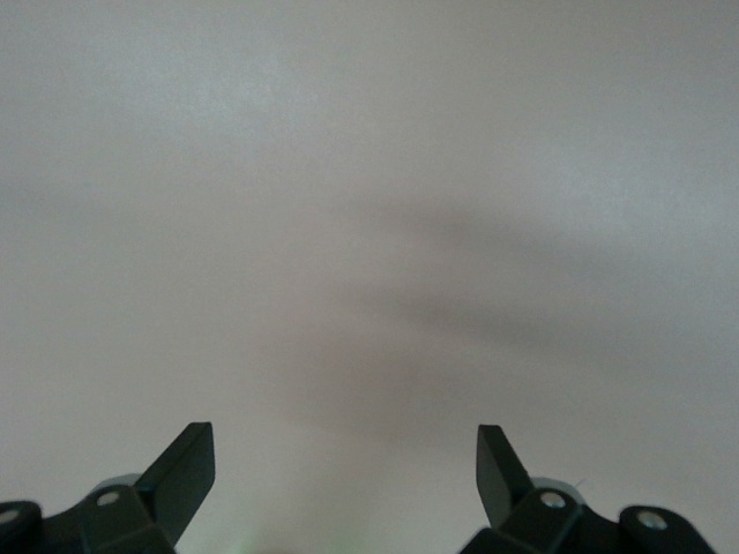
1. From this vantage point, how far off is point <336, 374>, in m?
approx. 0.567m
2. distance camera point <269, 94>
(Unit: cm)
approx. 48.3cm
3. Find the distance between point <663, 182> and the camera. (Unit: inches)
approx. 19.0in
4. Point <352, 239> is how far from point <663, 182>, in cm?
approx. 34.5cm
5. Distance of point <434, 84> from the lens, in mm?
approx. 471mm
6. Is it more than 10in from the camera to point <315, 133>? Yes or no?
yes
